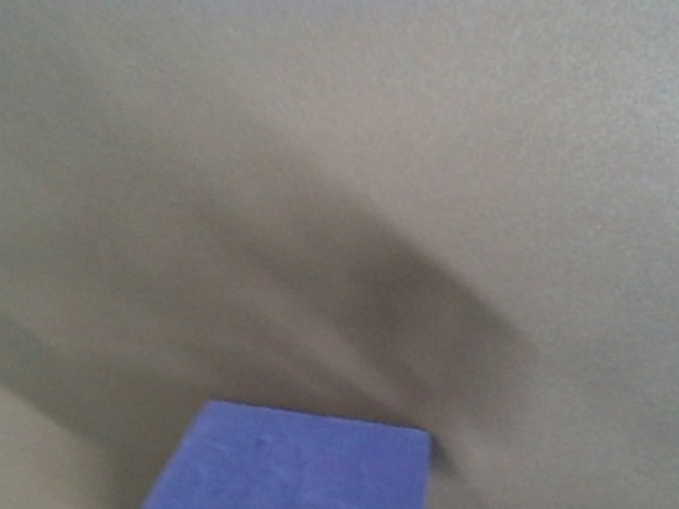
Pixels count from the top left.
Which one is deeper in the image, the surface at (314, 327) or the surface at (518, 113)?
the surface at (314, 327)
Which one is deeper in the image, the surface at (163, 416) or the surface at (409, 500)?
the surface at (163, 416)
Which one is deeper in the image, the surface at (604, 104) or the surface at (251, 423)?
the surface at (251, 423)
Report the depth value at the surface at (661, 377).
15.8cm
how far away is the surface at (604, 104) from the surface at (163, 416)
13.1cm
If I drew a straight line from the surface at (409, 500) to the surface at (251, 423), how long would it be?
4.4cm
